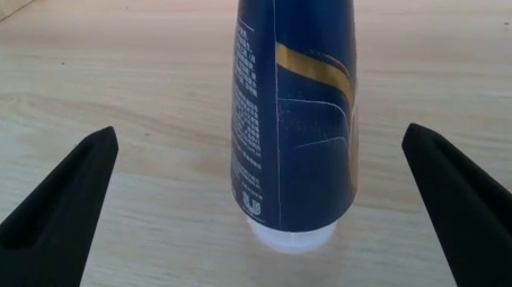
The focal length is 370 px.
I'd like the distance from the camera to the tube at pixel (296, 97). around 10.7 centimetres
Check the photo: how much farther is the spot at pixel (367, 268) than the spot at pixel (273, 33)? around 7.5 centimetres
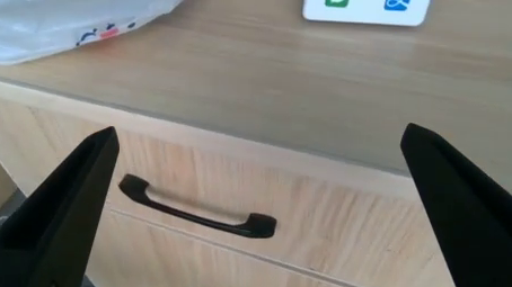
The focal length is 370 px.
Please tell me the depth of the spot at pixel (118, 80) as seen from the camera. around 25.8 centimetres
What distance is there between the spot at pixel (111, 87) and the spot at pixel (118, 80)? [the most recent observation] around 0.8 centimetres
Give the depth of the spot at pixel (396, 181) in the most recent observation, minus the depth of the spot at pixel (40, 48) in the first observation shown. -14.4 centimetres
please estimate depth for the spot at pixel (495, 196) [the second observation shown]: around 9.0 centimetres
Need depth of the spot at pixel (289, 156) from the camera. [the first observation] around 12.2 centimetres
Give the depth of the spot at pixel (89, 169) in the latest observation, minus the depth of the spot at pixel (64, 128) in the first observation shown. -17.1 centimetres
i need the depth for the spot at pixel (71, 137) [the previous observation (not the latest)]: around 25.7 centimetres
